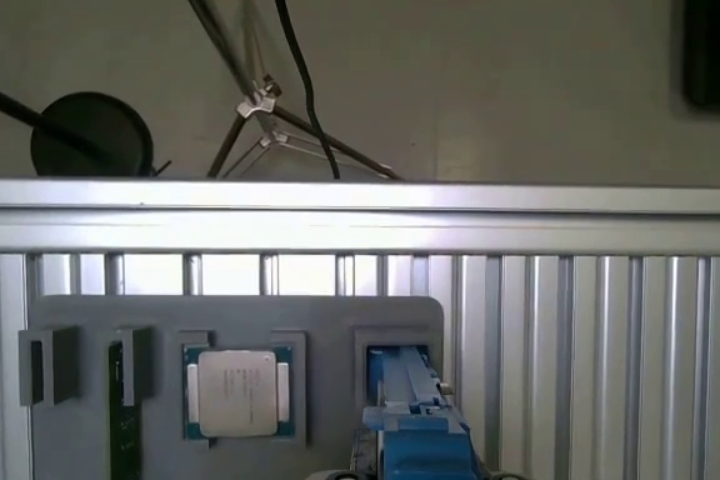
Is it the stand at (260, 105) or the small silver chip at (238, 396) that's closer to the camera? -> the small silver chip
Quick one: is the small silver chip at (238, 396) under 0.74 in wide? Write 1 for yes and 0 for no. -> 0
